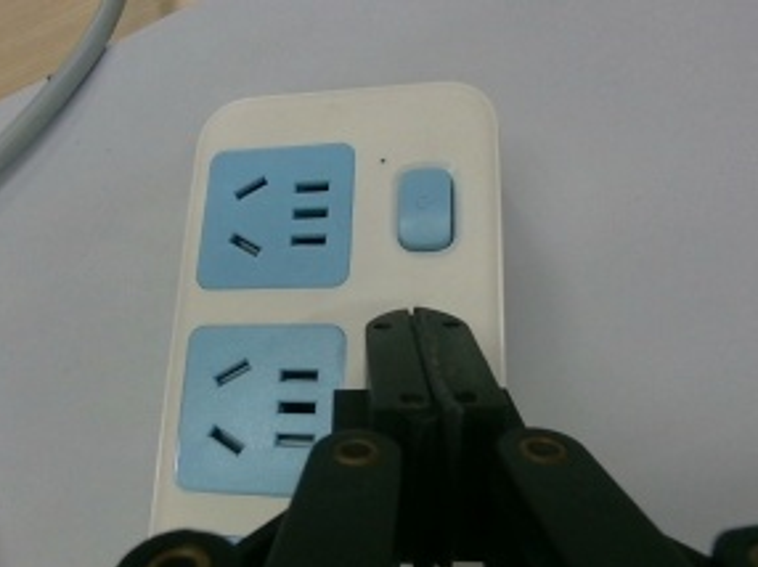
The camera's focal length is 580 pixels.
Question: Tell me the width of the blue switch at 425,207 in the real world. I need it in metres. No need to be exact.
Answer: 0.01 meters or so.

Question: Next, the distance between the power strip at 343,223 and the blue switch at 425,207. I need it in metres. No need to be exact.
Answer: Straight line: 0.02 meters.

